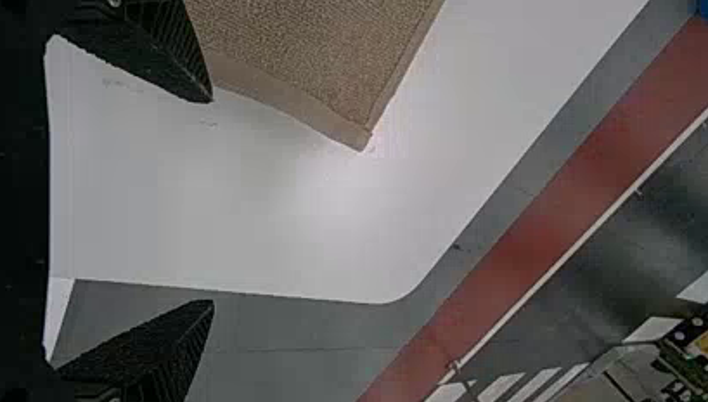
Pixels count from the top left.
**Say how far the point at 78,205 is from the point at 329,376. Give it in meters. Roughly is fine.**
roughly 2.26 meters

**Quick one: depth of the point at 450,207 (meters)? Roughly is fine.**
roughly 0.36 meters

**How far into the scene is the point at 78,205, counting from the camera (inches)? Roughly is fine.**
roughly 9 inches

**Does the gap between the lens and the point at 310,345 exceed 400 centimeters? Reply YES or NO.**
NO

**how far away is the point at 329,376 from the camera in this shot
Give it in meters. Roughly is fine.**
roughly 2.23 meters

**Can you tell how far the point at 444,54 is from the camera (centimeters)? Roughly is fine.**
roughly 26 centimeters

